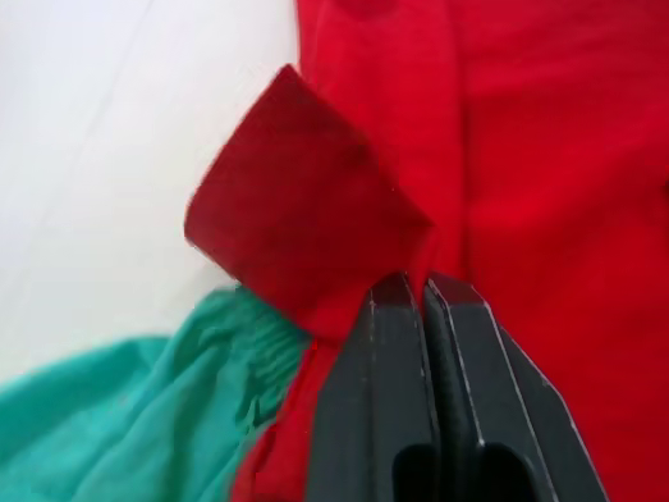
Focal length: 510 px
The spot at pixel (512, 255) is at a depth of 10.9 cm.
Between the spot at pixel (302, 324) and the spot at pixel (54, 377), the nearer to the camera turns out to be the spot at pixel (302, 324).
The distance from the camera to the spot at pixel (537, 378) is 6.4 cm.
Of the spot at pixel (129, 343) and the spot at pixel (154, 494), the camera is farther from the spot at pixel (129, 343).
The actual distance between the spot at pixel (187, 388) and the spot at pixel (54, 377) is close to 4.8 cm.
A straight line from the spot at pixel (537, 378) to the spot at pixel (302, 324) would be 5.8 cm long.
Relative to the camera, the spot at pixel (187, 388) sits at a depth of 10.8 cm.
